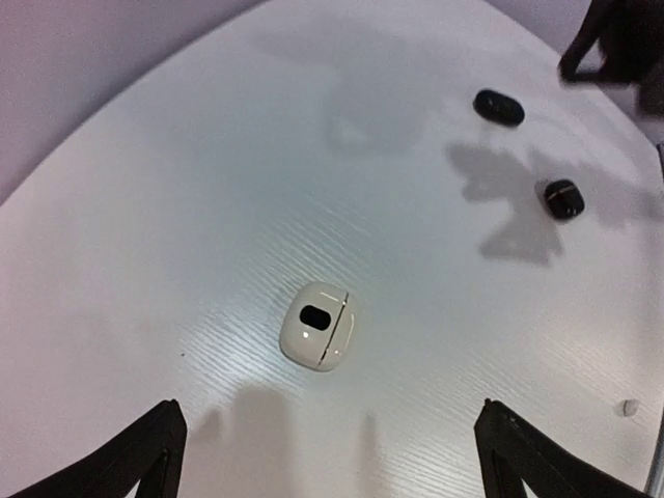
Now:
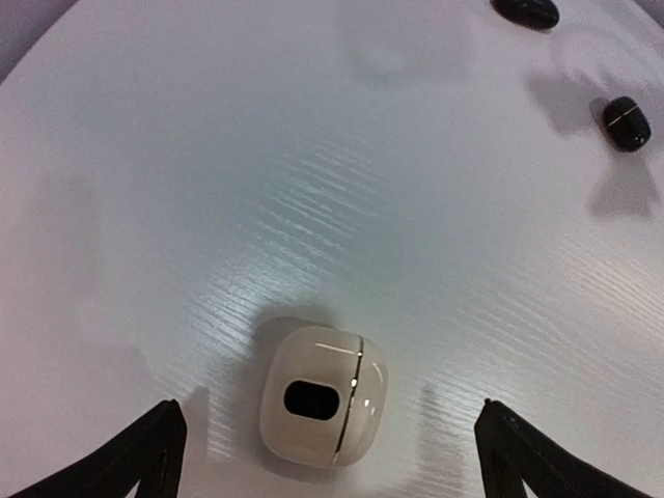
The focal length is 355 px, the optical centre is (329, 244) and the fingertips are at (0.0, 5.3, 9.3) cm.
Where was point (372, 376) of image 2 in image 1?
[348, 321]
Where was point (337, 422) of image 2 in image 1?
[326, 335]
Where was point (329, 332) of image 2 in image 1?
[329, 286]
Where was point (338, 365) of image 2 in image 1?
[332, 304]
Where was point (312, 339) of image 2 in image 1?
[319, 288]
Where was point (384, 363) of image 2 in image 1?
[356, 317]
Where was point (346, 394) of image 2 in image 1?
[334, 320]
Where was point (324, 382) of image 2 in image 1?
[323, 308]
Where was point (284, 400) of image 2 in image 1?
[300, 316]
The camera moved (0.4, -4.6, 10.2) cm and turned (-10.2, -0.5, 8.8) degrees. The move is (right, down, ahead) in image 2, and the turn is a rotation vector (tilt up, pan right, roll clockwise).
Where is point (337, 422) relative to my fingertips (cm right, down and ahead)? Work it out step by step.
In image 1: (326, 335)
Lens distortion: too large to triangulate
Depth by eye ~ 11.3 cm
Right of the camera ~ 0.3 cm
Down from the camera ~ 6.2 cm
Offset = (right, down, depth) - fingertips = (0.3, 6.2, 11.3) - (0.0, 5.3, 9.3) = (0.3, 0.9, 2.0) cm
Would closing now pinch that exact spot? maybe
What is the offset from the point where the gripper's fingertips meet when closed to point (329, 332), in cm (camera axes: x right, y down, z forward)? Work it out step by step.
In image 1: (329, 286)
Lens distortion: small
Without the rotation = (329, 286) rotated by (10.2, 0.5, -8.8) degrees = (334, 222)
Parallax in y = 222 - 332 = -110 px
Pixels from centre = 222 - 244 = -22 px
Depth = (focal length * move down - pixels from centre * move ahead) / parallax = (355 * (-4.6) - (-22) * 10.2) / (-110) = (-1633 - (-224.4)) / (-110) = -1408.6 / (-110) = 12.8 cm
Right of the camera = (x - centre x) * depth / focal length = (329 - 329) * 12.8 / 355 = 0.0 cm
Down from the camera = (y - centre y) * depth / focal length = (332 - 244) * 12.8 / 355 = 3.2 cm
Offset = (right, down, depth) - fingertips = (0.0, 3.2, 12.8) - (0.0, 5.3, 9.3) = (0.0, -2.1, 3.5) cm
Would closing now pinch that exact spot? no
